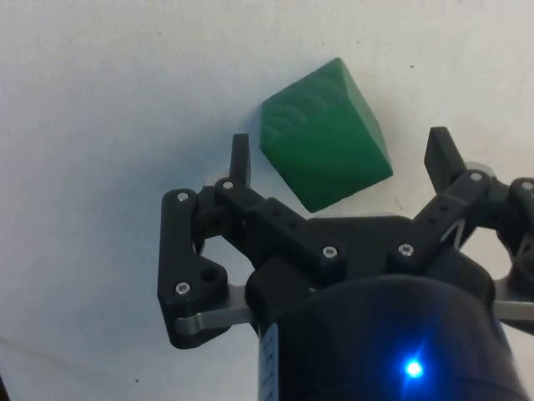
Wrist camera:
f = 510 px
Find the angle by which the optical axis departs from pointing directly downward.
36°
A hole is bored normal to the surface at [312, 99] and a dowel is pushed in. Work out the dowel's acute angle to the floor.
0°
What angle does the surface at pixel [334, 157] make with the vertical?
88°
